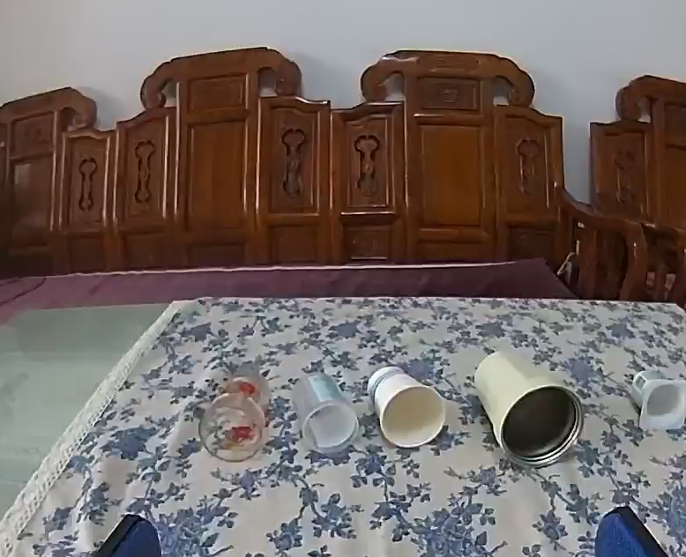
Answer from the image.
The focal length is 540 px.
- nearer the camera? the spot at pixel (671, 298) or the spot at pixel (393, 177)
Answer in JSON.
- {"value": "spot at pixel (671, 298)"}
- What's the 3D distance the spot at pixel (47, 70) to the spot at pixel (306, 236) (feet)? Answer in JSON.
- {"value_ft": 3.8}
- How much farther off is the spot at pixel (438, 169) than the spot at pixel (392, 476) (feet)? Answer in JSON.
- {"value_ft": 3.6}
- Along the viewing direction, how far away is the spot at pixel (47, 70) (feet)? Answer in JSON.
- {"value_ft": 5.4}
